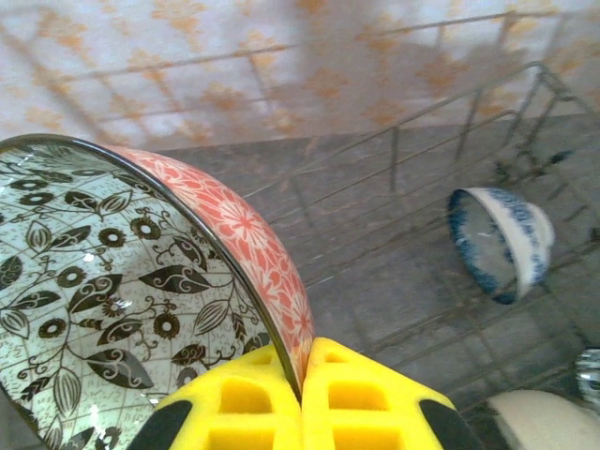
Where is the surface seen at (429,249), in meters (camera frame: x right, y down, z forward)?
(0.157, 0.035, 0.455)

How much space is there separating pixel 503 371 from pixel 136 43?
0.551 metres

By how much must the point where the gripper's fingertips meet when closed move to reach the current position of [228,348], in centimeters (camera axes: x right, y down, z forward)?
(-2.9, 1.2, 4.3)

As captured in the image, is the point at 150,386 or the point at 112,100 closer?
the point at 150,386

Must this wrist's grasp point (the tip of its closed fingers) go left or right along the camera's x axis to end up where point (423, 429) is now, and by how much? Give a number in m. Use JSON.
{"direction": "right", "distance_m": 0.018}

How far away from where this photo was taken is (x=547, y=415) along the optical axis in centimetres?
26.3

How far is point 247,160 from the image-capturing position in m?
0.565

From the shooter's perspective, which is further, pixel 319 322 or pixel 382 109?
pixel 382 109

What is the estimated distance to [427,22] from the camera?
0.388 m

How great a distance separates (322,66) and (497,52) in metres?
0.202

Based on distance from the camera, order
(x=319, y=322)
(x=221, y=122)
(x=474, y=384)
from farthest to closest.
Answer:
(x=221, y=122), (x=319, y=322), (x=474, y=384)

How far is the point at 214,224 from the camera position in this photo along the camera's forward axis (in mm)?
71

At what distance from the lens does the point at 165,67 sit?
17.95 inches

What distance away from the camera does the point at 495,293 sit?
0.354 meters

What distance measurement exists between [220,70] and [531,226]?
38.3cm

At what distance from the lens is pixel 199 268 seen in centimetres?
13.6

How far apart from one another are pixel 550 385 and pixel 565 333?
0.059 m

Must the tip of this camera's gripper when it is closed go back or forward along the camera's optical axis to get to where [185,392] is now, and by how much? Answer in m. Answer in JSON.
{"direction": "back", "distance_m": 0.027}

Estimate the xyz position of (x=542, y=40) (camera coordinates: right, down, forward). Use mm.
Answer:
(265, -201, 403)

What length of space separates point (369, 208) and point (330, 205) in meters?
0.054

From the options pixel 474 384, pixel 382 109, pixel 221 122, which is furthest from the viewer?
pixel 221 122

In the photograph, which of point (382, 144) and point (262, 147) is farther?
point (262, 147)

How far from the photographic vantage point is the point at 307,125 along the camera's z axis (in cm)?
54.1

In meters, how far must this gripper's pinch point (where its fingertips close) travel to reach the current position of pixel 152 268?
0.076

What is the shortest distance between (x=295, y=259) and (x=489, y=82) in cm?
33.3

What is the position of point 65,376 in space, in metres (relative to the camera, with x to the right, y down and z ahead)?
(-0.086, 0.056, 0.131)

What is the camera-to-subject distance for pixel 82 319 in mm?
136
